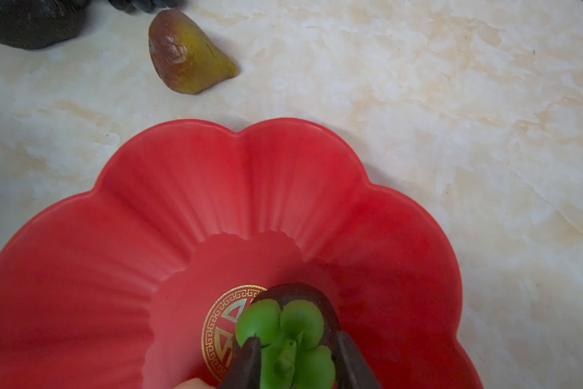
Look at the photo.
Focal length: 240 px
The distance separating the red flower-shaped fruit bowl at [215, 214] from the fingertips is 11.2 centimetres.
